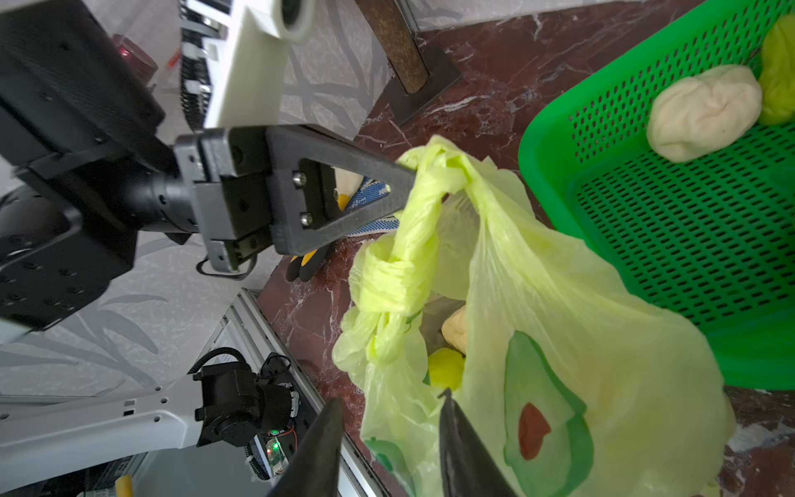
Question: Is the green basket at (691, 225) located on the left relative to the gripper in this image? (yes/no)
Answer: no

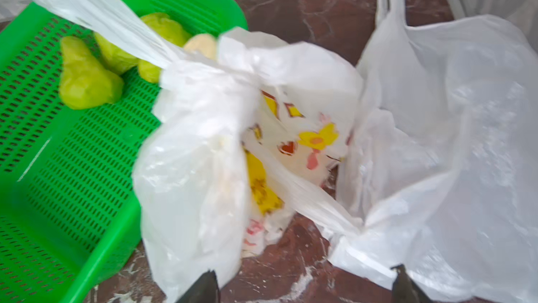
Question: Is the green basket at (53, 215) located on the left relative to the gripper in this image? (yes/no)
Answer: yes

